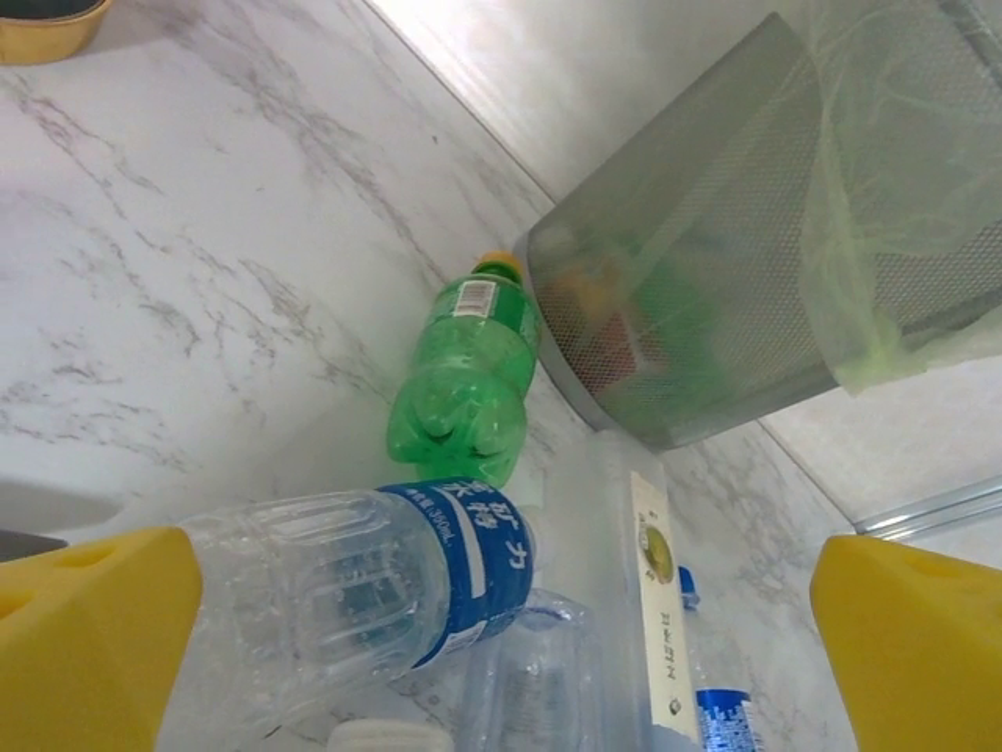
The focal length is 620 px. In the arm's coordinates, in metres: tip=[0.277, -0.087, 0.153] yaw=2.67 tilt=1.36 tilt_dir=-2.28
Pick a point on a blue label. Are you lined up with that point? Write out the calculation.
Blue label: pixel (481, 531)
Going straight down, the gripper lands at: (224, 678)
Offset right in the picture ≈ 0.069 m
Offset up in the picture ≈ 0.060 m
Picture right, in the arm's axes = (cos(yaw), sin(yaw)) = (cos(2.67), sin(2.67)) = (-0.891, 0.454)
Picture up, in the arm's axes = (-sin(yaw), cos(yaw)) = (-0.454, -0.891)
Move = offset right · picture right + offset up · picture up = 0.069 · (-0.891, 0.454) + 0.060 · (-0.454, -0.891) = (-0.089, -0.022) m
New position = tip + move = (0.277, -0.087) + (-0.089, -0.022) = (0.188, -0.109) m
Length of the move = √((-0.089)² + (-0.022)²) = 0.092 m
Lined up (within 0.02 m)? 0.092 ≥ 0.02, so no
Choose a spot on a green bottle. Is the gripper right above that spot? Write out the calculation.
Green bottle: pixel (457, 419)
Going straight down, the gripper lands at: (224, 678)
Offset right in the picture ≈ 0.067 m
Offset up in the picture ≈ 0.115 m
Picture right, in the arm's axes = (cos(yaw), sin(yaw)) = (cos(2.67), sin(2.67)) = (-0.891, 0.454)
Picture up, in the arm's axes = (-sin(yaw), cos(yaw)) = (-0.454, -0.891)
Move = offset right · picture right + offset up · picture up = 0.067 · (-0.891, 0.454) + 0.115 · (-0.454, -0.891) = (-0.112, -0.072) m
New position = tip + move = (0.277, -0.087) + (-0.112, -0.072) = (0.165, -0.159) m
Length of the move = √((-0.112)² + (-0.072)²) = 0.133 m
Lined up (within 0.02 m)? 0.133 ≥ 0.02, so no
